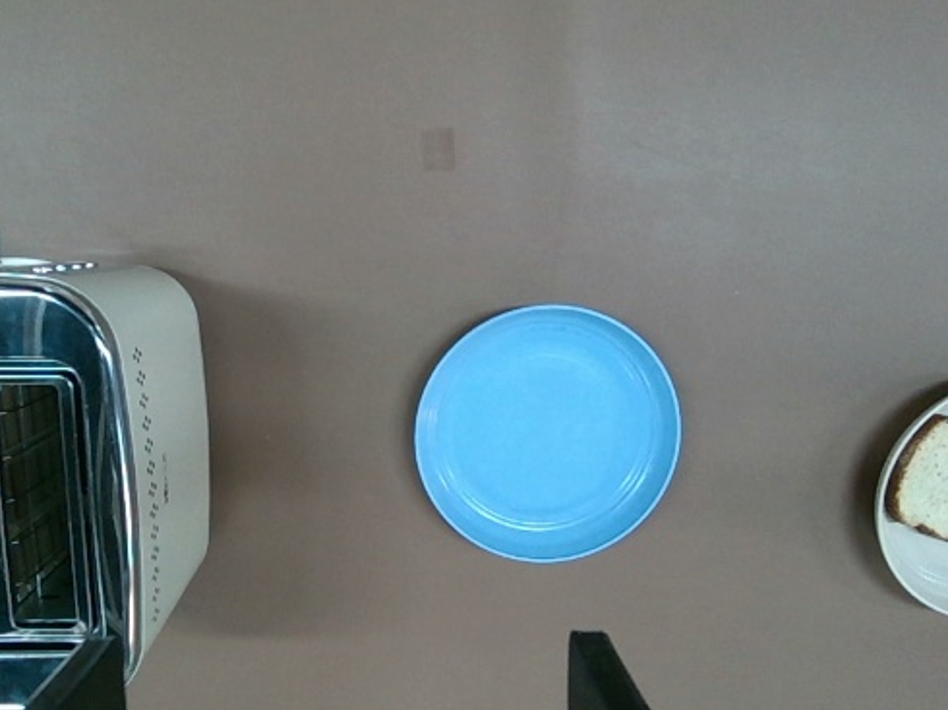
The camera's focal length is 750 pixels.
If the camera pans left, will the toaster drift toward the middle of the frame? Yes.
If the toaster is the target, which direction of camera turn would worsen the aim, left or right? Right.
